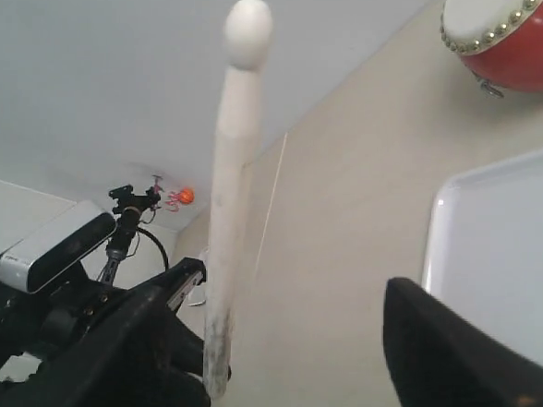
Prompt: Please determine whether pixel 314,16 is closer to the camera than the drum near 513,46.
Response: No

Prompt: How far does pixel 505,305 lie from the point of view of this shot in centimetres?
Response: It's 37 cm away.

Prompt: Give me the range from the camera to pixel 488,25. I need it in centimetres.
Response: About 34 cm from the camera.

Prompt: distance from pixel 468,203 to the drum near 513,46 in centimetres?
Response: About 16 cm, straight-line.

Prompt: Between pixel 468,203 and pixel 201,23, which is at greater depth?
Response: Pixel 201,23 is deeper.

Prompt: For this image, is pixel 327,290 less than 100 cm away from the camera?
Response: Yes

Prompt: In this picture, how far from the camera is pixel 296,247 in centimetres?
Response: Roughly 80 cm from the viewpoint.

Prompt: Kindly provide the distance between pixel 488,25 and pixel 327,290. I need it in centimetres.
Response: 41 cm or so.

